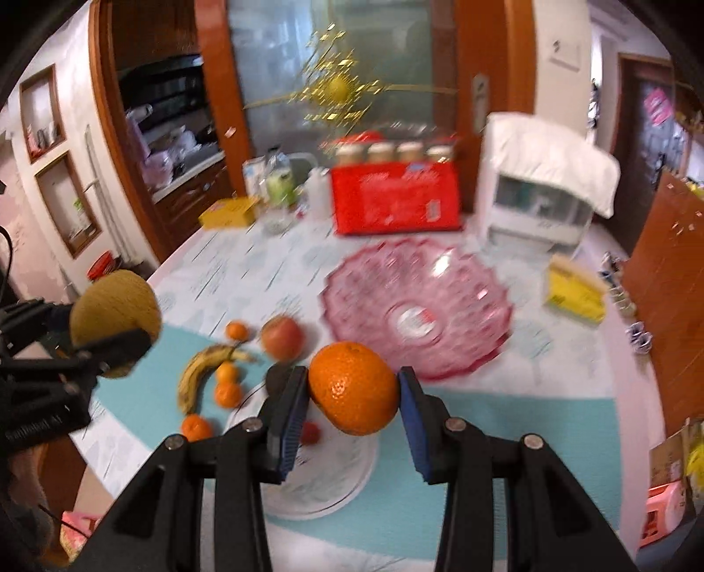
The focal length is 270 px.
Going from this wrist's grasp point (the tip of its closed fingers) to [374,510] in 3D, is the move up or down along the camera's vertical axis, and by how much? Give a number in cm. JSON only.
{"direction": "down", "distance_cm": 19.8}

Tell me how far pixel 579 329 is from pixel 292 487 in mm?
529

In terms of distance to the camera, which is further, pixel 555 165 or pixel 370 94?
pixel 370 94

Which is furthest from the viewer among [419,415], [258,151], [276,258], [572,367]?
[258,151]

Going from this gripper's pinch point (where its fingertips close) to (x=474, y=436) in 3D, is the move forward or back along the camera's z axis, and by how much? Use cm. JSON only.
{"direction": "back", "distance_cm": 6.4}

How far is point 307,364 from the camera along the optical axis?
383 mm

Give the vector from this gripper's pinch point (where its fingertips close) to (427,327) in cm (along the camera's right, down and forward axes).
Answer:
(11.4, 0.2, 27.7)

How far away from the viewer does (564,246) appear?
1.462ft

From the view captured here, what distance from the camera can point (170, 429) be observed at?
1.012 ft

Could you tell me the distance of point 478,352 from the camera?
320 mm

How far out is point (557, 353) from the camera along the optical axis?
1.124 ft

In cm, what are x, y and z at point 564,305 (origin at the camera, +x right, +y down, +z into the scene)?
(37.7, 0.4, 37.2)

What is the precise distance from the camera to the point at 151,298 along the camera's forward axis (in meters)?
0.13

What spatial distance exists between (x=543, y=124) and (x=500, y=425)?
525 mm

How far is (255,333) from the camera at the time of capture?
429 mm

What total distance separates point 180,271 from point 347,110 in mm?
598

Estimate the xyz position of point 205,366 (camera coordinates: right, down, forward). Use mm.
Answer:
(-229, 99, 364)

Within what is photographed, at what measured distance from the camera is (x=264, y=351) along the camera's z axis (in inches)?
15.85

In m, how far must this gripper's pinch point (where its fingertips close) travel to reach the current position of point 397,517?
0.23

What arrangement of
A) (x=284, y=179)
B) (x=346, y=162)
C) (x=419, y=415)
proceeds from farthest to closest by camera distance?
(x=284, y=179) → (x=346, y=162) → (x=419, y=415)

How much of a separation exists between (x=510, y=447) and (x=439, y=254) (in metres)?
0.41

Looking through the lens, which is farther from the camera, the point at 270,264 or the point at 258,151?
the point at 258,151

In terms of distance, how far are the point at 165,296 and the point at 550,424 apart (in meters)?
0.78

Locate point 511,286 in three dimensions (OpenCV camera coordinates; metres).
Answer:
(0.305, -0.032, 0.455)

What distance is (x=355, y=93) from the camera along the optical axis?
52.8 centimetres

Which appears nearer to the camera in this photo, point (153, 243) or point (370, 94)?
point (370, 94)

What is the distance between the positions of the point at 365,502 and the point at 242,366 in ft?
0.87
